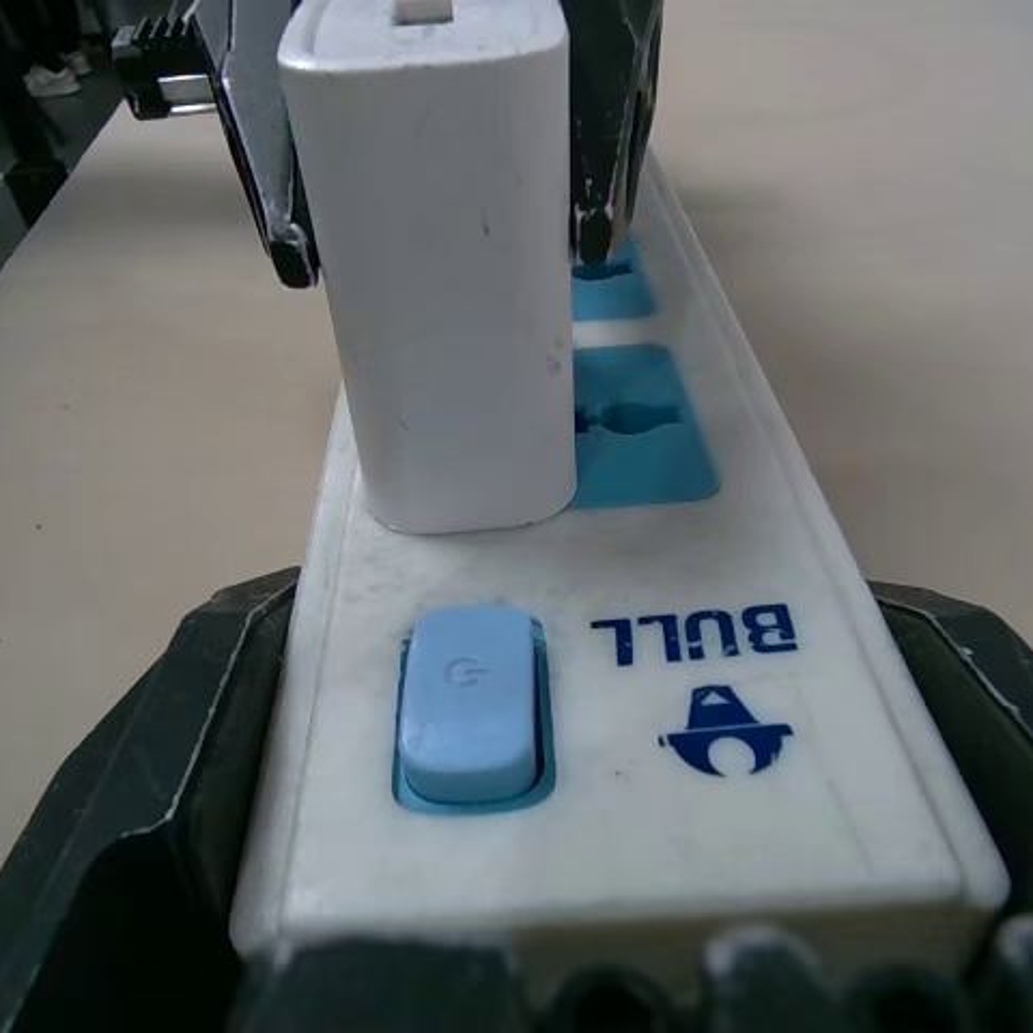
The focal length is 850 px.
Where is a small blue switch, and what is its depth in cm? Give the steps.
Location: (465, 726)
Endpoints: (403, 703), (534, 703)
Size in the image = 534 - 403 = 131 px
True size: about 1.0 cm
Depth = focal length * true size / size in the image = 850 * 1.0 / 131 = 6.5 cm
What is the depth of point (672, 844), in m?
0.06
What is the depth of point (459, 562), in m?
0.08
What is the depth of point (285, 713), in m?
0.07
